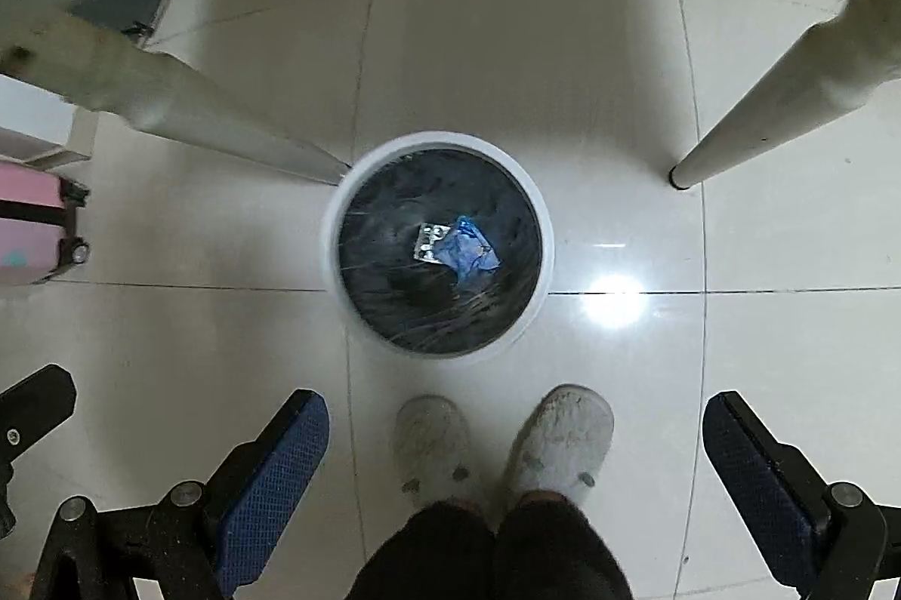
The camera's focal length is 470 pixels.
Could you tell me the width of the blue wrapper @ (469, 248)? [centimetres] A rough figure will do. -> about 7cm
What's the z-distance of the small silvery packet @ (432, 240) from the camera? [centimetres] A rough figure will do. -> about 66cm
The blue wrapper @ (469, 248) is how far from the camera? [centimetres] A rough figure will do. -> about 64cm
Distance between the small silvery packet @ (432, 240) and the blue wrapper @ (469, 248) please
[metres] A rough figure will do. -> about 0.06m
